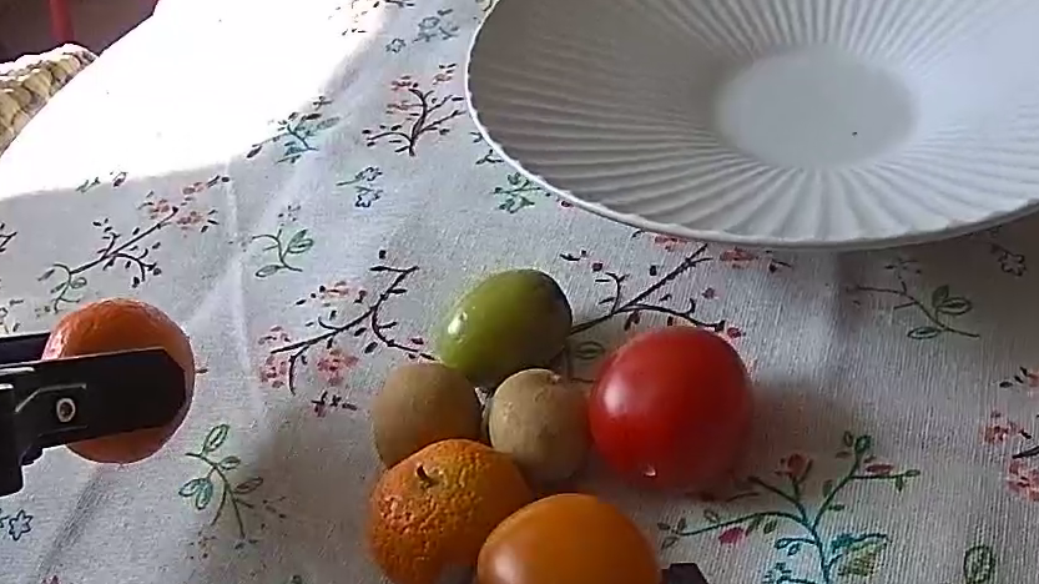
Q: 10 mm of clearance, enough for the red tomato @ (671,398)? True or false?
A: False
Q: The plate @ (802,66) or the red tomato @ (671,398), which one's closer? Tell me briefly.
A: Closer: the red tomato
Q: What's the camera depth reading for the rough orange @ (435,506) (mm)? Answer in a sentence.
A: The depth is 188 mm.
